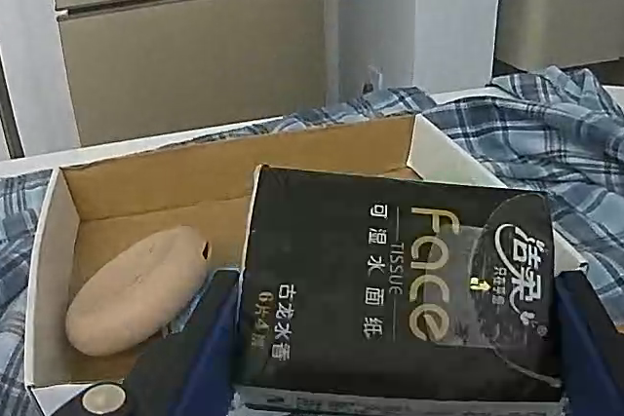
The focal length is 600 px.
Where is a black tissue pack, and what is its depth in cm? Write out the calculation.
Location: (386, 296)
Edge pixels: (242, 285), (552, 306)
Size in the image = sqrt((552 - 242)^2 + (306 - 285)^2) = 311 px
Real size ≈ 5.9 cm
Depth = focal length * real size / size in the image = 600 * 5.9 / 311 = 11.4 cm
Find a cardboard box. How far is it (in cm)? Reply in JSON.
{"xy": [98, 208], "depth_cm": 33.1}
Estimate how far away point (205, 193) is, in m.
0.357
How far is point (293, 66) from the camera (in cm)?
118.9
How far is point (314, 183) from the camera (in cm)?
12.2
